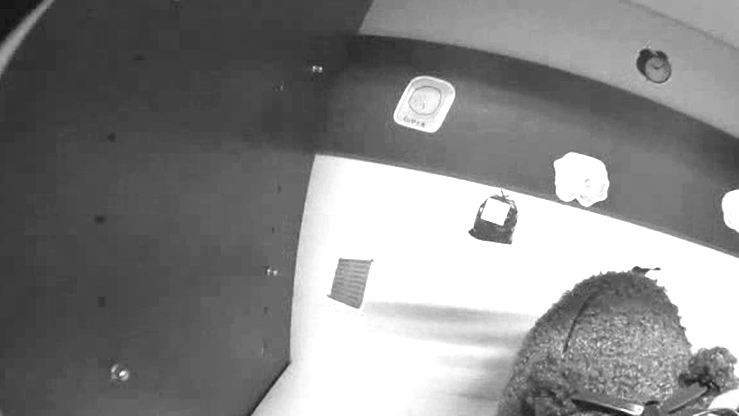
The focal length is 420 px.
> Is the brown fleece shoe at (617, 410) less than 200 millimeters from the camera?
yep
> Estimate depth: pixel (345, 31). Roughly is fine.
The depth is 285 millimeters.
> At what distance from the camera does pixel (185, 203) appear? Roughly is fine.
173 millimeters or so.
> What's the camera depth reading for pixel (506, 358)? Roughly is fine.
I'd say 309 millimeters.
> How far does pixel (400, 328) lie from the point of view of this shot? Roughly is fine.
About 327 millimeters from the camera.
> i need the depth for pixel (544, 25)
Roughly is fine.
It's roughly 274 millimeters from the lens.
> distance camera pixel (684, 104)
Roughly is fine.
It's roughly 252 millimeters from the lens.
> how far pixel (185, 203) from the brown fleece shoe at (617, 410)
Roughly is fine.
Roughly 192 millimeters in a straight line.
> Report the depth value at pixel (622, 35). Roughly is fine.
It's about 260 millimeters away.
